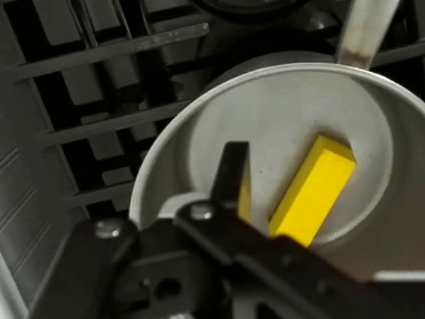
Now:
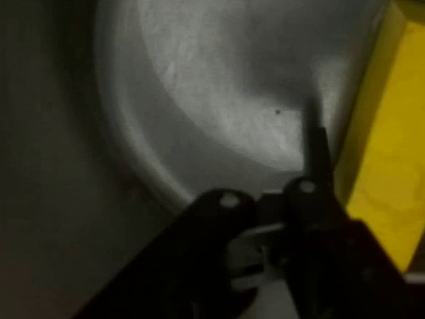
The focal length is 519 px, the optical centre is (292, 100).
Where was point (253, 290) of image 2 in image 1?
on the gripper
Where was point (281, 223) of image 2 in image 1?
on the gripper
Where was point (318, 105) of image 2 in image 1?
[289, 183]
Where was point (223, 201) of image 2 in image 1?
on the gripper
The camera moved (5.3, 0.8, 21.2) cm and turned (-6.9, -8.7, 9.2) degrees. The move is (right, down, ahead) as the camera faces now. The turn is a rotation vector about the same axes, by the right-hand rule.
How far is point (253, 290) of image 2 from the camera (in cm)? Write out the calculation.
Same point in image 1: it moves with the camera, so can't triangulate
Depth by eye: about 12.2 cm
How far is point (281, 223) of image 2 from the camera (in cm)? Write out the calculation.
Same point in image 1: it moves with the camera, so can't triangulate
Depth by eye: about 11.9 cm
